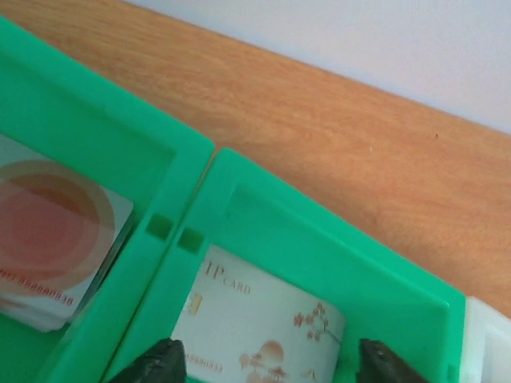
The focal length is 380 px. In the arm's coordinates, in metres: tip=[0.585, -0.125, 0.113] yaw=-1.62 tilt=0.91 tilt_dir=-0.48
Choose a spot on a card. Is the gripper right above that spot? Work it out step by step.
Card: at (262, 340)
Spot straight below the gripper: (188, 361)
Gap right in the image: about 0.034 m
Gap up in the image: about 0.010 m
Image right, in the arm's axes = (cos(yaw), sin(yaw)) = (cos(-1.62), sin(-1.62)) = (-0.049, -0.999)
Image up, in the arm's axes = (-sin(yaw), cos(yaw)) = (0.999, -0.049)
Move = gap right * image right + gap up * image up = 0.034 * (-0.049, -0.999) + 0.010 * (0.999, -0.049) = (0.008, -0.034) m
New position = tip + move = (0.585, -0.125) + (0.008, -0.034) = (0.593, -0.159) m
Length of the move = sqrt(0.008^2 + (-0.034)^2) = 0.035 m
Lined up (within 0.02 m)? 0.035 >= 0.02, so no
